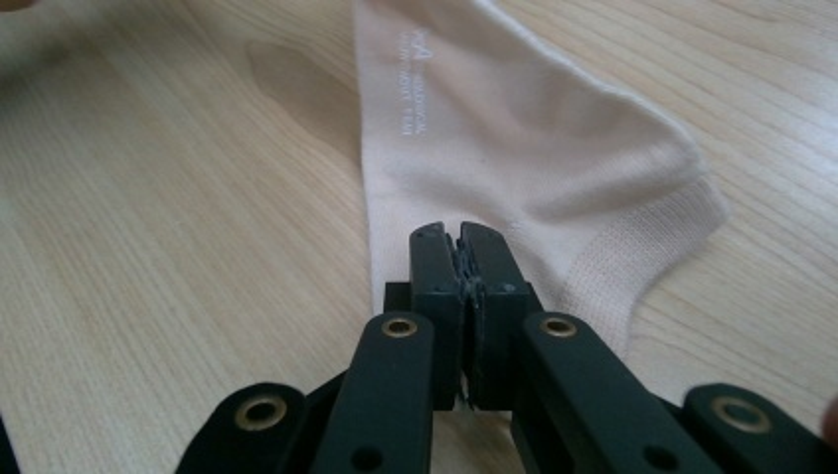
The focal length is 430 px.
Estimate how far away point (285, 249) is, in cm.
12.6
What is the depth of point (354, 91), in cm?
15.2
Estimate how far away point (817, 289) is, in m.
0.102
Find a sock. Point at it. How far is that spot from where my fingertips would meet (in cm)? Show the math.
Where the fingertips would meet: pixel (452, 261), depth ≈ 11.2 cm
Sock: pixel (510, 145), depth ≈ 11.8 cm
Forward = object depth − fingertip depth = 11.8 − 11.2 = 0.6 cm
Right of the fingertips ≈ 1.7 cm
Down from the fingertips ≈ -3.2 cm
Straight-line distance = √(forward² + right² + down²) = √(0.6² + 1.7² + (-3.2)²) = 3.7 cm
